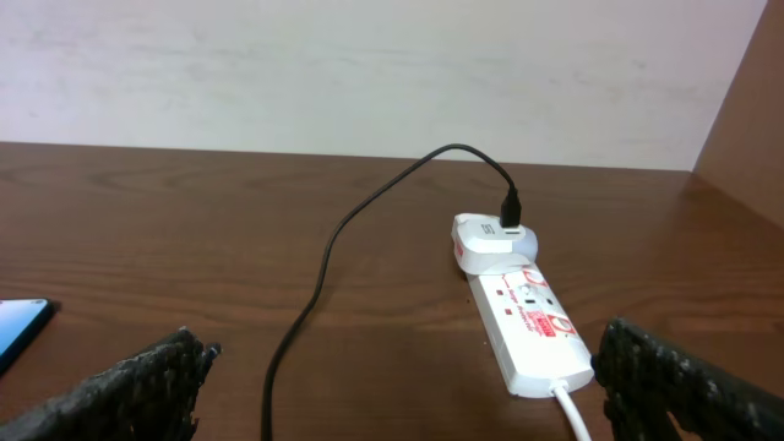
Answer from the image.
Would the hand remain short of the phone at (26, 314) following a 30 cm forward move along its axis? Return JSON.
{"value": false}
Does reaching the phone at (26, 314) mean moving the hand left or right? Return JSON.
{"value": "left"}
